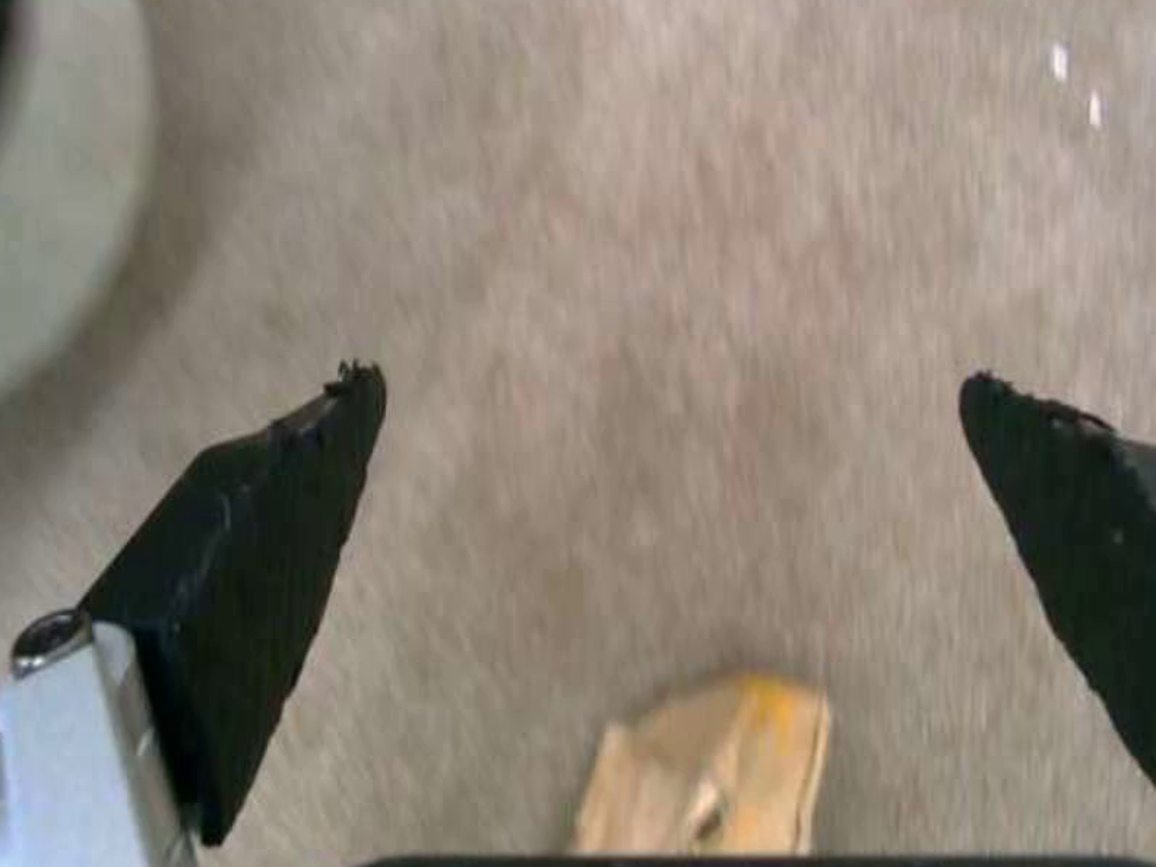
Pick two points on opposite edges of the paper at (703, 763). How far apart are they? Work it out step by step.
True size ~ 9.1 cm
Opposite edges: (594, 763), (826, 763)
Apparent size = 826 - 594 = 232 px
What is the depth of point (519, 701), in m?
0.30
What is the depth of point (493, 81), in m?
0.41
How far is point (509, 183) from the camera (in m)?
0.39
